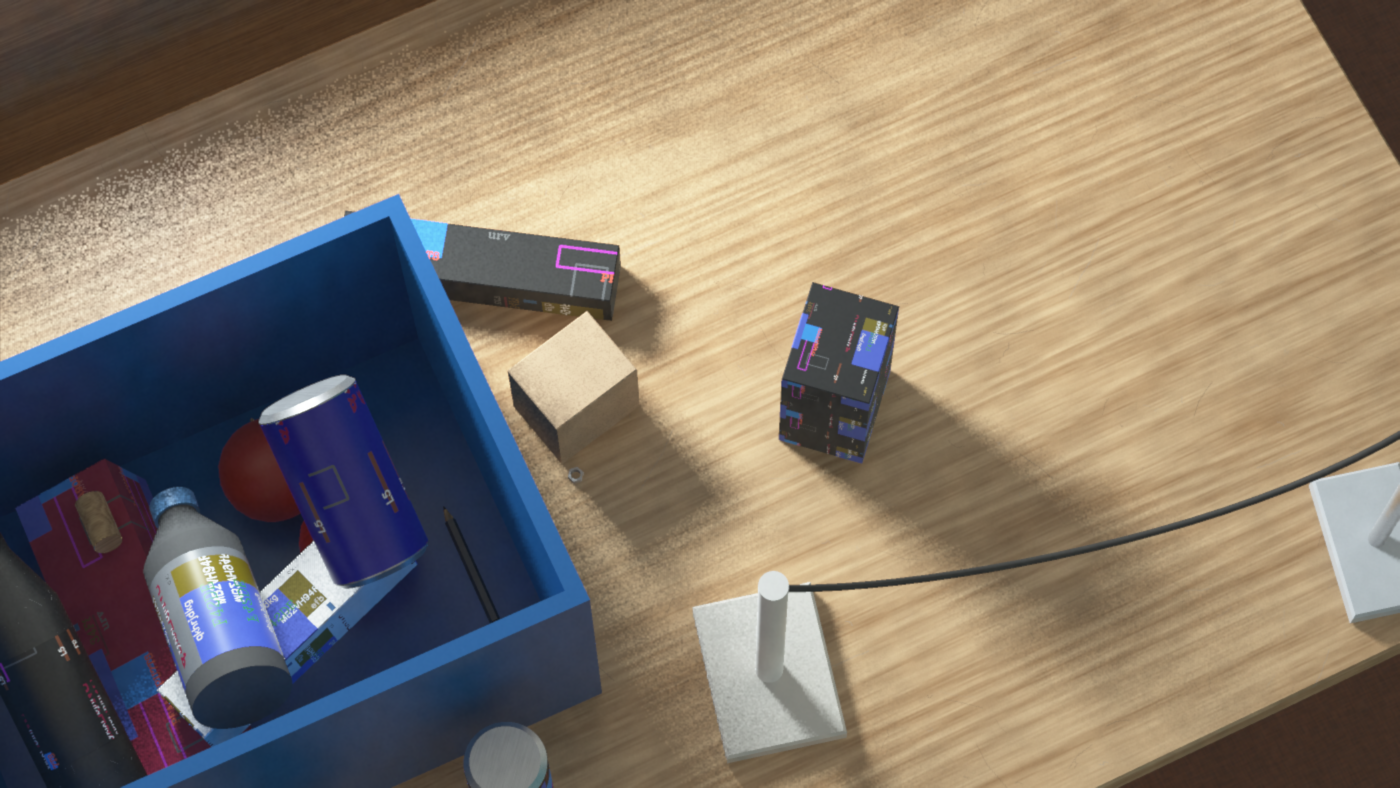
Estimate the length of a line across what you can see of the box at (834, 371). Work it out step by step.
Actual size ≈ 6.9 cm
Endpoints: (788, 358), (885, 386)
Size in the image = √((885 - 788)² + (386 - 358)²) = 101 px
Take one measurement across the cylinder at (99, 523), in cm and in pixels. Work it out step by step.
Actual size ≈ 4.2 cm
Endpoints: (86, 493), (111, 550)
Size in the image = √((111 - 86)² + (550 - 493)²) = 62 px
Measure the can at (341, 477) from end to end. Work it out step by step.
Actual size ≈ 12.8 cm
Endpoints: (301, 389), (386, 575)
Size in the image = √((386 - 301)² + (575 - 389)²) = 205 px
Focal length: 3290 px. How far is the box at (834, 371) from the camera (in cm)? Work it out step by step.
Distance = focal length · actual size / size in the image = 3290 · 6.9 / 101 = 224.8 cm
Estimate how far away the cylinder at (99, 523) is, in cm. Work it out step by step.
Distance = focal length · actual size / size in the image = 3290 · 4.2 / 62 = 222.9 cm
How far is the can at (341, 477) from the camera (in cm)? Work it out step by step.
Distance = focal length · actual size / size in the image = 3290 · 12.8 / 205 = 205.4 cm
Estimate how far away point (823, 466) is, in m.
2.282
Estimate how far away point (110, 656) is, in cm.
216.2
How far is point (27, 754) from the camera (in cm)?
221.2
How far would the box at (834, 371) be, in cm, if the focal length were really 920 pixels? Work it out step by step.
Distance = focal length · actual size / size in the image = 920 · 6.9 / 101 = 62.9 cm
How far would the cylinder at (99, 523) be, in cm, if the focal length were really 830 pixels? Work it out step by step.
Distance = focal length · actual size / size in the image = 830 · 4.2 / 62 = 56.2 cm
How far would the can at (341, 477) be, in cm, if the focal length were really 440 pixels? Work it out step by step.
Distance = focal length · actual size / size in the image = 440 · 12.8 / 205 = 27.5 cm
